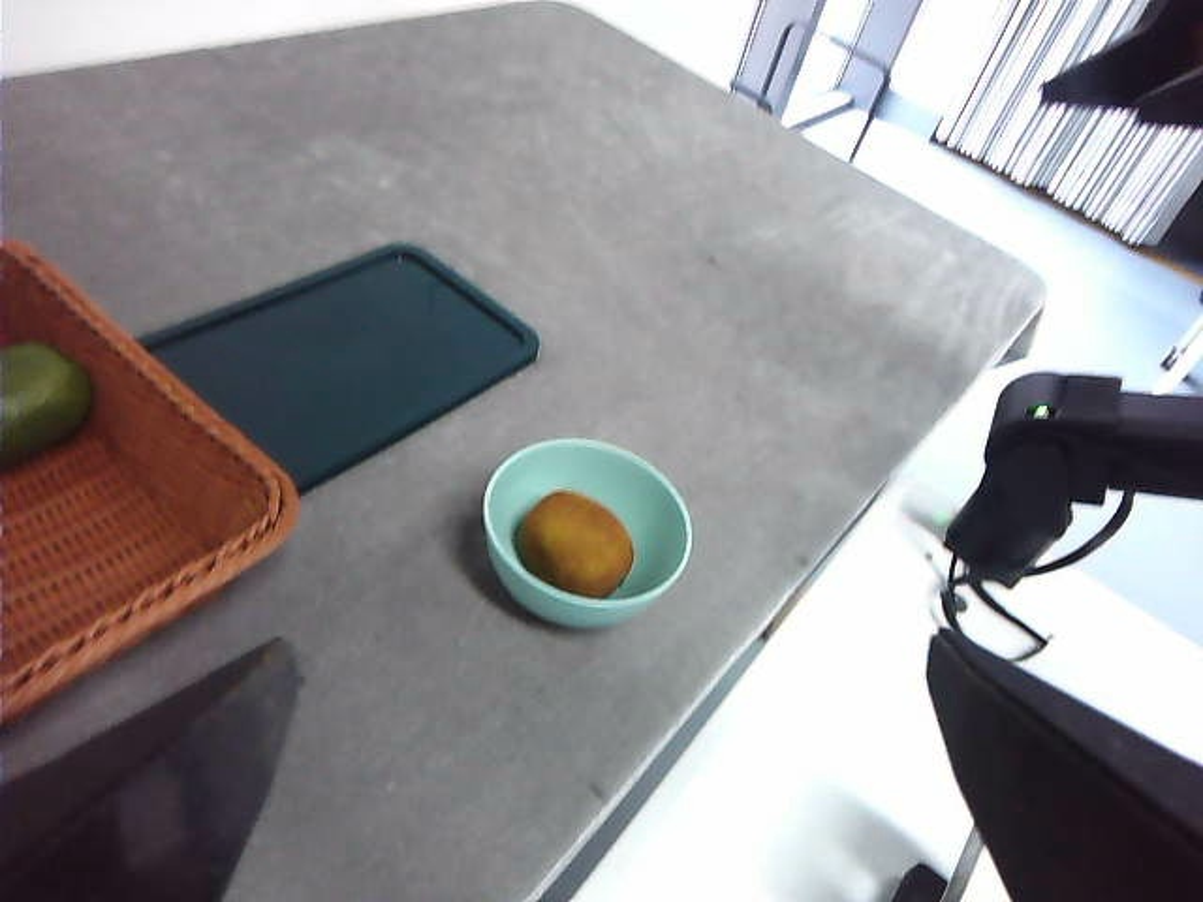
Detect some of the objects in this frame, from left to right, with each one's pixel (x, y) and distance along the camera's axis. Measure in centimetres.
- green avocado: [44, 395]; 44.8 cm
- orange woven basket: [111, 532]; 45.1 cm
- dark green tray: [326, 371]; 58.8 cm
- brown potato: [568, 540]; 48.0 cm
- mint green bowl: [656, 517]; 52.0 cm

